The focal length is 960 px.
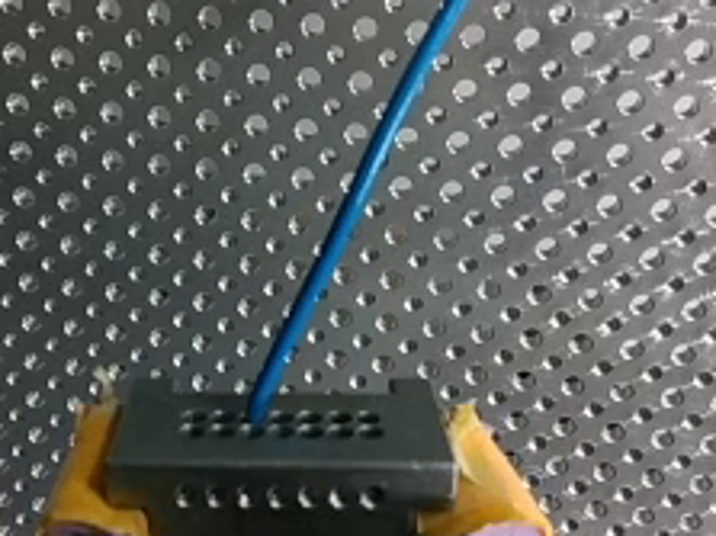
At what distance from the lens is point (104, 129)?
0.391 meters

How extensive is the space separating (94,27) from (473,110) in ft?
0.497

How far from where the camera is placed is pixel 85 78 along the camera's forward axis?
1.260ft

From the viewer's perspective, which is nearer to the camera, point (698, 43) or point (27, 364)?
point (698, 43)

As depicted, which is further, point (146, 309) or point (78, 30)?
point (146, 309)

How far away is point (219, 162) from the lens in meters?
0.393

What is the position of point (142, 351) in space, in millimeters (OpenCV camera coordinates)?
(-97, 38, 431)

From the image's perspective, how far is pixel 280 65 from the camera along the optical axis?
37.7cm

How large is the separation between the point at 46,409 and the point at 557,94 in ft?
0.872

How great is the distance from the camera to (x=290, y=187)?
39.5cm

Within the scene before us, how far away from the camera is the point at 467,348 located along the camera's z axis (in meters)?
0.416

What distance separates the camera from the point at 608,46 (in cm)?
36.7

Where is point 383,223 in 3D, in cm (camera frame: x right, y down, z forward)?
(1.0, -1.8, 39.8)

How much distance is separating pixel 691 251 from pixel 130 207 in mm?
227

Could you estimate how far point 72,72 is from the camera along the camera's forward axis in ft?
1.259

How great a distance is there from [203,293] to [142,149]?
68mm

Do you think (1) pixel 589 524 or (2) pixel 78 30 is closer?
(2) pixel 78 30
